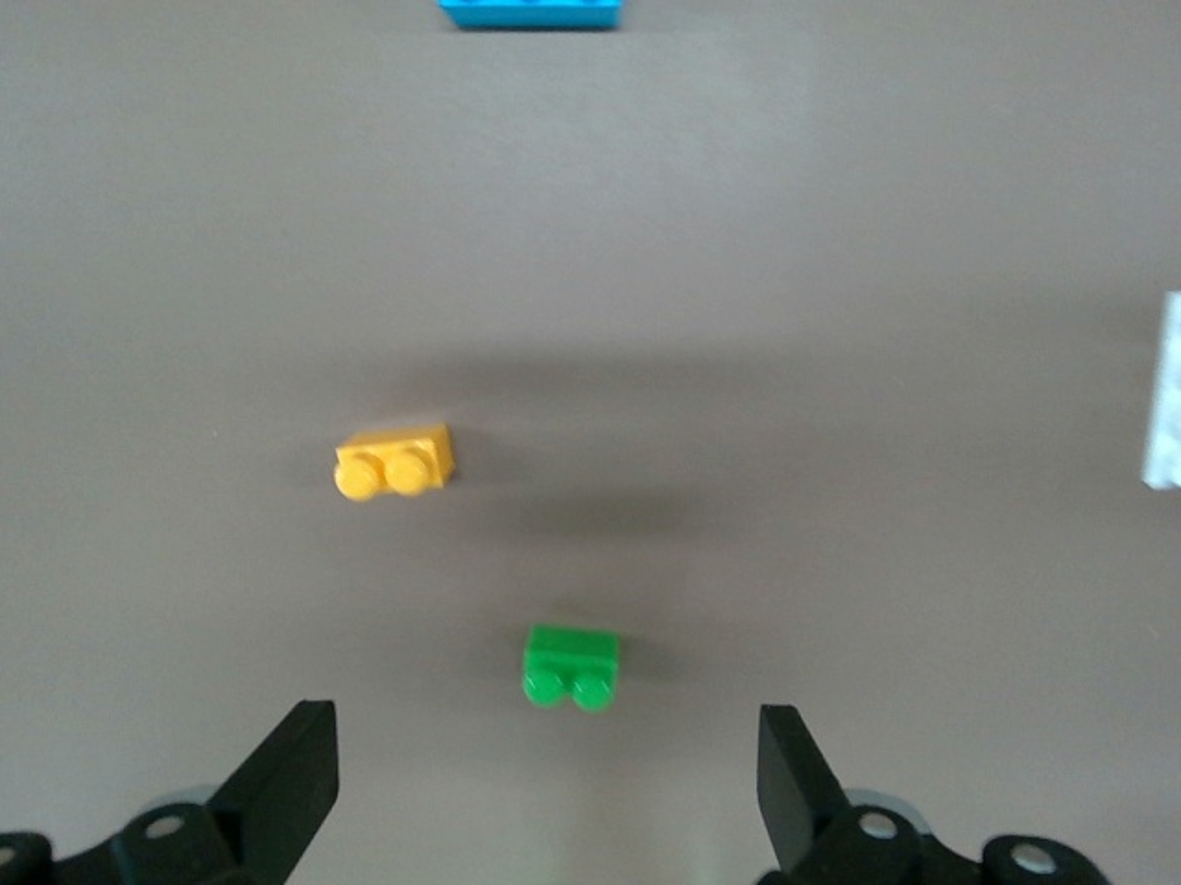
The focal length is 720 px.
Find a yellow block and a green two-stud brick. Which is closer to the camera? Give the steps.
Yellow block: pixel (408, 461), depth ~ 43.5 cm
Green two-stud brick: pixel (567, 662), depth ~ 48.6 cm
Compare the depths: 43.5 < 48.6
Answer: yellow block
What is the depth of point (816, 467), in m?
0.481
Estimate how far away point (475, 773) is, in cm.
56.4
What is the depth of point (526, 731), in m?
0.550
